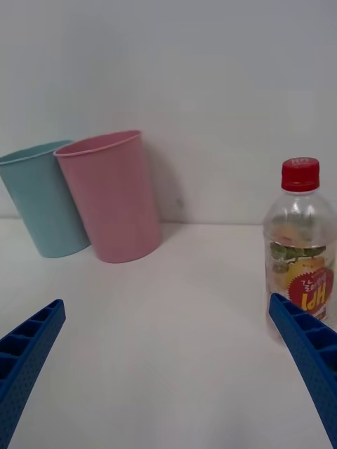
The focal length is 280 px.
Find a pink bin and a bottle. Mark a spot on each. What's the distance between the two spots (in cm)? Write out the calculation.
Pink bin: at (111, 187), depth: about 46.5 cm
Bottle: at (300, 236), depth: about 24.3 cm
Offset across the image: about 22.2 cm
Depth offset = 46.5 - 24.3 = 22.2 cm
Distance = sqrt(offset across the image^2 + depth offset^2) = sqrt(22.2^2 + 22.2^2) = 31.4 cm
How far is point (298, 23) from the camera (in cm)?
39.1
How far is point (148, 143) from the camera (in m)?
0.576
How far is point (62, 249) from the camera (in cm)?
59.1
